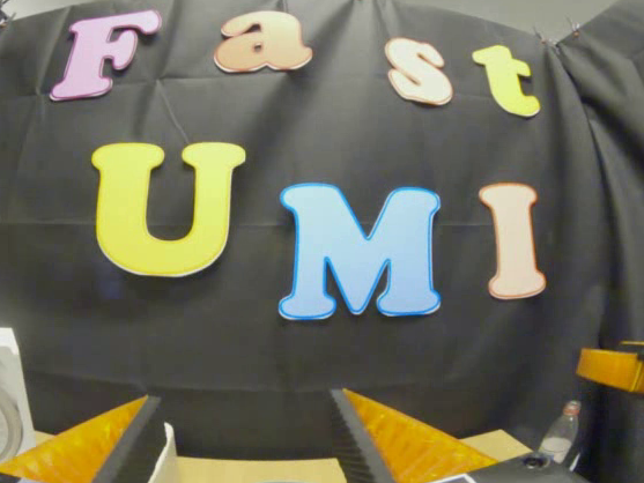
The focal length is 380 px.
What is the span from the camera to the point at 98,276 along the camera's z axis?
2.329ft

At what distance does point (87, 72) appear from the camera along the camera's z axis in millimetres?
752

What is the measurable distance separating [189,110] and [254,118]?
0.163m

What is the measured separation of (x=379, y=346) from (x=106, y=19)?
4.145 ft

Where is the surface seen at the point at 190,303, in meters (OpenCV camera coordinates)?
(-0.282, 0.155, 0.752)

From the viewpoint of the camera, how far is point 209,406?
0.737 metres

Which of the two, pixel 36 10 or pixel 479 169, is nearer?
pixel 479 169

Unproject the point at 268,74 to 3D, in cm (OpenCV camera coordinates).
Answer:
(-11.4, -47.4, 83.1)

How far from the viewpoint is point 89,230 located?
2.334ft

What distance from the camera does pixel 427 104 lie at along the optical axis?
88.0 centimetres

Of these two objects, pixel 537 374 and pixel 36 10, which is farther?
pixel 36 10

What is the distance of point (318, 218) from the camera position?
811mm

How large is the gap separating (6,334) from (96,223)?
0.506 metres

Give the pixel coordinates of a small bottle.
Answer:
[560, 432]

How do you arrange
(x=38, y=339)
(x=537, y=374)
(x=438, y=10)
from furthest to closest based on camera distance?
(x=438, y=10)
(x=537, y=374)
(x=38, y=339)

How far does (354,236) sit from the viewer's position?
0.819 m

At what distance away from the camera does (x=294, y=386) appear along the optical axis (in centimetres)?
77.4

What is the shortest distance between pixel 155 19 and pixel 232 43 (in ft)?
0.870
